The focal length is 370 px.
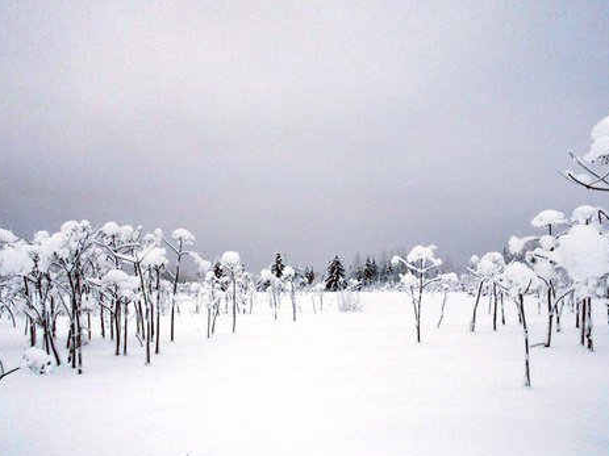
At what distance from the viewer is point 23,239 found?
495 inches

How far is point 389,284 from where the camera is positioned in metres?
57.6

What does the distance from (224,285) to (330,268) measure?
38522 millimetres

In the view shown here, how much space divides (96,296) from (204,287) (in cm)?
834

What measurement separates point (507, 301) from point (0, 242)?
30.4 m

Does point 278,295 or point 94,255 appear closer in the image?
point 94,255

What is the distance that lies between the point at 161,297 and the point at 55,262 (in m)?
4.38

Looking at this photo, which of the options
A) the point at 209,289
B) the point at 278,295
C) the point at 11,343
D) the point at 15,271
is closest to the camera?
the point at 15,271

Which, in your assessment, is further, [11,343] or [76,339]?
[11,343]

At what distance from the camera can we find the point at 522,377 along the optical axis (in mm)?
7821

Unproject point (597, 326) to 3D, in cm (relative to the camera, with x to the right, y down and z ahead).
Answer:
(1166, 394, 1430)

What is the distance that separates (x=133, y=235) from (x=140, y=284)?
84.6 inches

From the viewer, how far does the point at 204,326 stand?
19135 millimetres

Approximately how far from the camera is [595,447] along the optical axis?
4171 millimetres

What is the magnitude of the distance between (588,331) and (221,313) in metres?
22.5

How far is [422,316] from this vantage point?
2211 cm

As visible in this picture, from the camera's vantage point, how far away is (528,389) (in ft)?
22.2

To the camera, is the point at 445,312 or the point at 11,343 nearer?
the point at 11,343

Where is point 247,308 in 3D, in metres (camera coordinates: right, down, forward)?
(-4.96, 7.09, 32.89)

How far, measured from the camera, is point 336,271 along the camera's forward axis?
58022mm

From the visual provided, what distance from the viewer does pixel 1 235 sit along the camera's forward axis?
11.5 m

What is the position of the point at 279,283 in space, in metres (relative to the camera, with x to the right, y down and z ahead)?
(-1.77, 3.95, 26.45)

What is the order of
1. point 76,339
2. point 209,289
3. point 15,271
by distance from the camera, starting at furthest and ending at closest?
point 209,289 > point 76,339 > point 15,271
